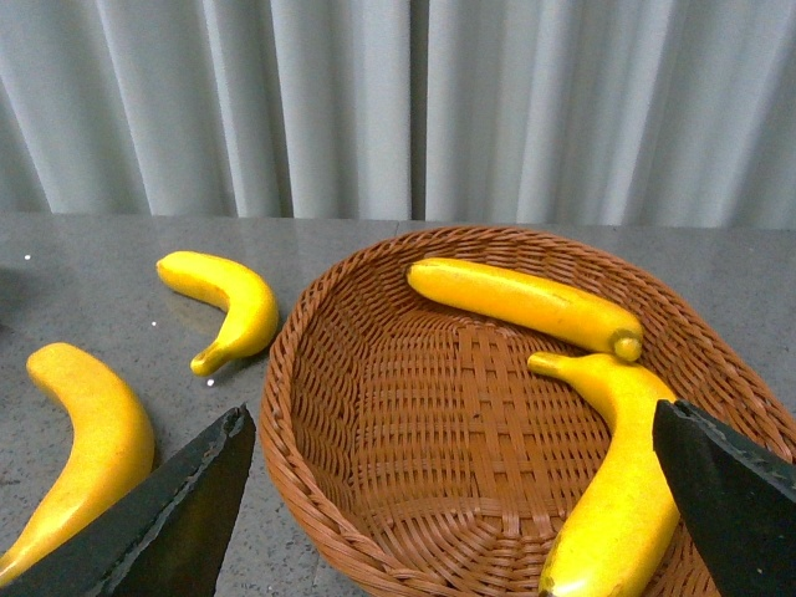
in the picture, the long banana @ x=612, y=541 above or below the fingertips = below
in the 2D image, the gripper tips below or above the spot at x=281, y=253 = below
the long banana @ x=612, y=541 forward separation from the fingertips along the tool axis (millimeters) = 42
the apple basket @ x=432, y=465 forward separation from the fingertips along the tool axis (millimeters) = 117
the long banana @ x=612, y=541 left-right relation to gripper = right
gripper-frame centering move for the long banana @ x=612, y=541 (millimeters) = 74 right, 103 down
